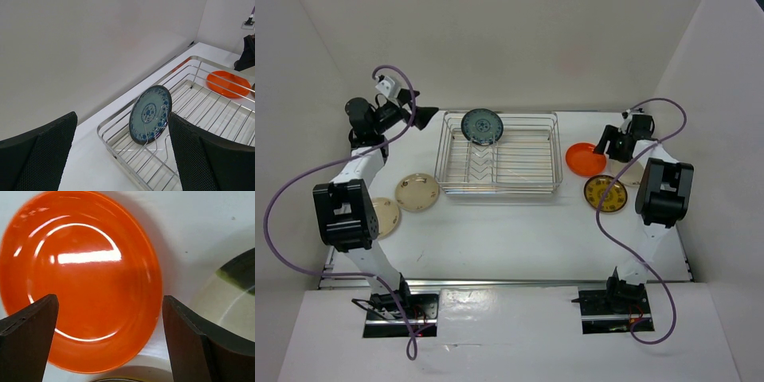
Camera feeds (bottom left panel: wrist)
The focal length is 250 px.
Suppose you drive the end effector forward by 3 cm. Would you still come up short of the orange plate at (79, 270)?

yes

Tell me the sideways offset of the orange plate at (79, 270) relative to the end effector. Report lengths in centimeters. Use signs: + is left.

2.7

